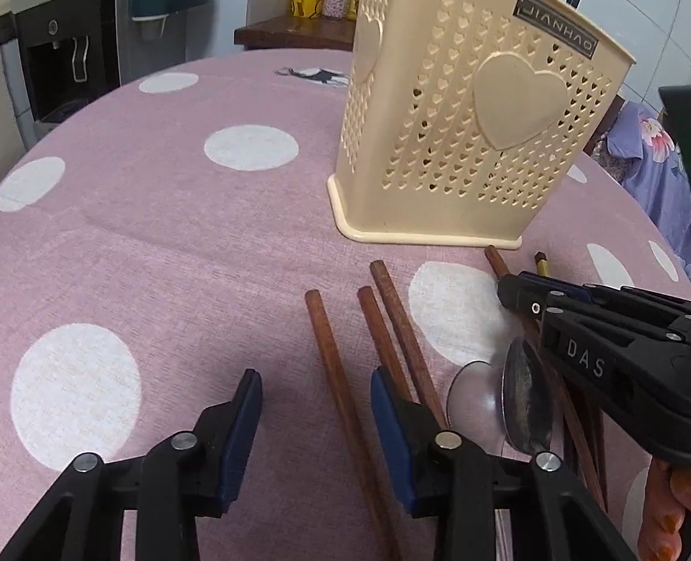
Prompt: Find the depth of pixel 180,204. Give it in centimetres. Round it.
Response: Roughly 18 centimeters.

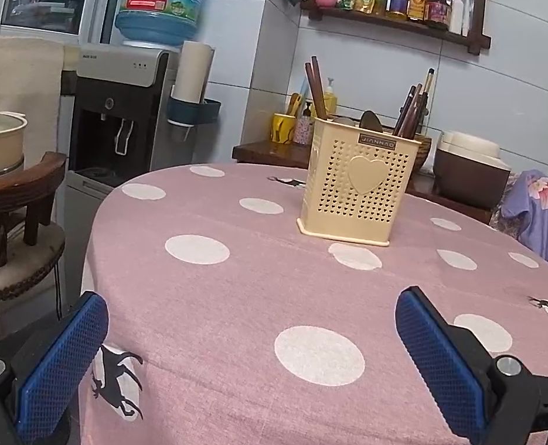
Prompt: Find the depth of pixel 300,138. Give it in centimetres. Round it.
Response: Roughly 131 centimeters.

